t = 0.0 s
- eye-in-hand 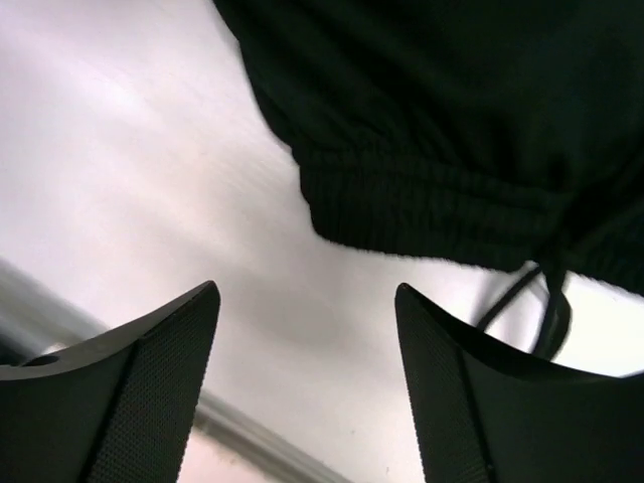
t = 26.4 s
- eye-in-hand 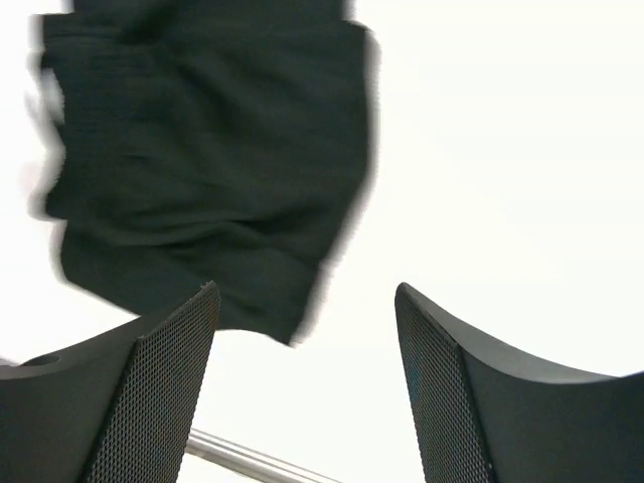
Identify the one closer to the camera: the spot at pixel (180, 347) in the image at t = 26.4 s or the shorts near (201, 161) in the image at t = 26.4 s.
Of the two, the spot at pixel (180, 347) in the image at t = 26.4 s and the shorts near (201, 161) in the image at t = 26.4 s, the one nearest the camera is the spot at pixel (180, 347) in the image at t = 26.4 s.

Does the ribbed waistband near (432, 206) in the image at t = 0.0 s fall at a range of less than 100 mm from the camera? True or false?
False.

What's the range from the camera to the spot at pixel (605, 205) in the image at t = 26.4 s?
The spot at pixel (605, 205) in the image at t = 26.4 s appears at a camera distance of 233 mm.

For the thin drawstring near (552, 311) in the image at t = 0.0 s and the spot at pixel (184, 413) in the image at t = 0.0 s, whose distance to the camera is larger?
From the camera's viewpoint, the farther of the thin drawstring near (552, 311) in the image at t = 0.0 s and the spot at pixel (184, 413) in the image at t = 0.0 s is the thin drawstring near (552, 311) in the image at t = 0.0 s.

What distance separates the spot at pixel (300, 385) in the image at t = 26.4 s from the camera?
The spot at pixel (300, 385) in the image at t = 26.4 s has a depth from the camera of 324 mm.

